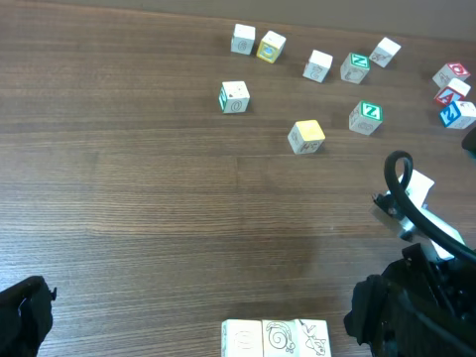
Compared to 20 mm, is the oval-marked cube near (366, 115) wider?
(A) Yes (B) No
(A)
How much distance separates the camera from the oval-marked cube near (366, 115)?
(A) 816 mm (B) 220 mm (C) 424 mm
(C)
